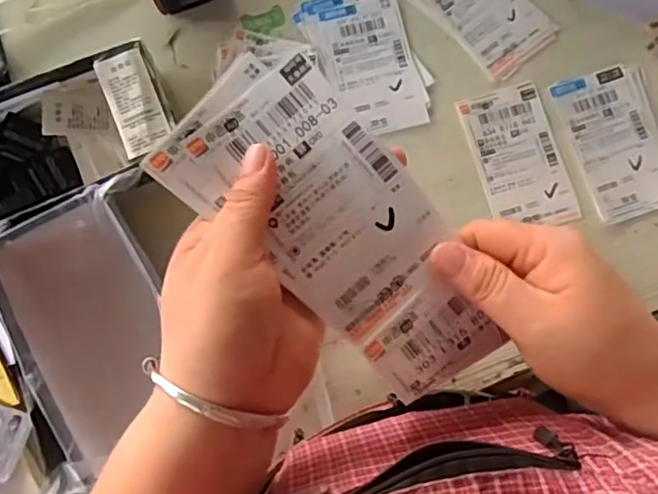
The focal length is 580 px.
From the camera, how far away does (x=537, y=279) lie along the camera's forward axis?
0.903 feet

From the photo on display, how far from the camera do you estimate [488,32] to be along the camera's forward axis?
21.80 inches

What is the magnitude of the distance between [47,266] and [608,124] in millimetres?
509

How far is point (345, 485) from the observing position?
26.4 centimetres

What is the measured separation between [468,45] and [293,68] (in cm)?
32.1

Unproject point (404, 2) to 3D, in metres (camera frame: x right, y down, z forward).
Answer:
(0.072, -0.233, 0.557)

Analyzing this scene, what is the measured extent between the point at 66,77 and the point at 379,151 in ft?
1.146

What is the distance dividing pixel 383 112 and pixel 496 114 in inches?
4.13

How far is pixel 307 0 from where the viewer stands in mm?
558

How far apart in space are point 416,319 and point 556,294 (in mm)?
66

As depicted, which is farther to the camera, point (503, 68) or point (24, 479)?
point (503, 68)

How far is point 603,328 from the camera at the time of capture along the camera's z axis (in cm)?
25.6

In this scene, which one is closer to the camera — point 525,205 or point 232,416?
point 232,416

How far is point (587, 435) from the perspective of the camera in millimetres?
269

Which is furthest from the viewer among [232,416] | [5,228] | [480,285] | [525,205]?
[525,205]

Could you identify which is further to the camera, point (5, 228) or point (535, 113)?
point (535, 113)

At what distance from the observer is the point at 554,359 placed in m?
0.265

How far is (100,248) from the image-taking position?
0.490 metres

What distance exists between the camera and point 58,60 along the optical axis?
0.549 metres

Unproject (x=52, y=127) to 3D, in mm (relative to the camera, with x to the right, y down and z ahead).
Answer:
(-235, -102, 496)

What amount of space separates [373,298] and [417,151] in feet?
0.921

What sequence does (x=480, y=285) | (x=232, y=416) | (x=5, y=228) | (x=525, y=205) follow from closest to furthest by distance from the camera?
(x=232, y=416)
(x=480, y=285)
(x=5, y=228)
(x=525, y=205)

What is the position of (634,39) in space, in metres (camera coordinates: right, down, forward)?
(0.285, -0.193, 0.544)
